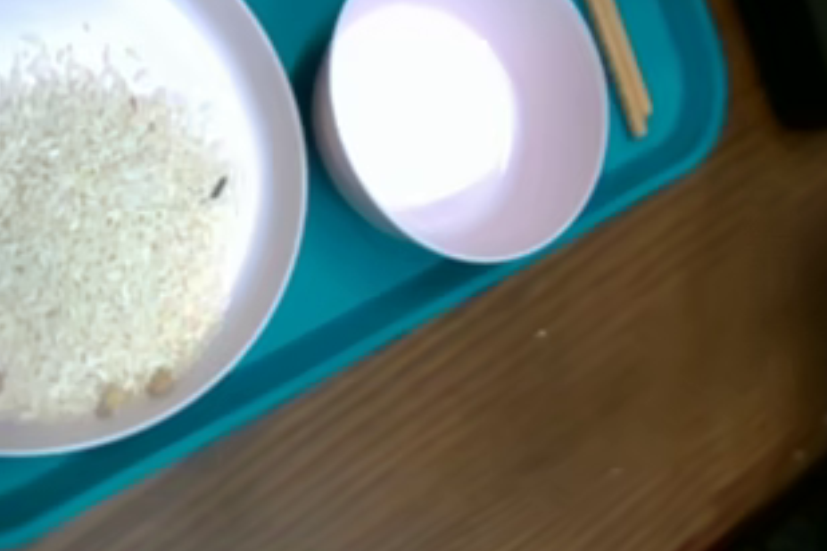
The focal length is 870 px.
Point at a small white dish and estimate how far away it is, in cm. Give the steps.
Pixel: (464, 92)
Edge pixels: (333, 37), (604, 158)
Size in pixels = sqrt((604 - 333)^2 + (158 - 37)^2) = 297 px
Actual size ≈ 11.8 cm
Depth = focal length * actual size / size in pixels = 870 * 11.8 / 297 = 34.6 cm
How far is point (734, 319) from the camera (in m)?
0.449
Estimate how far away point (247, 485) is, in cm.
32.9
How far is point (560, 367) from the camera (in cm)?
39.8
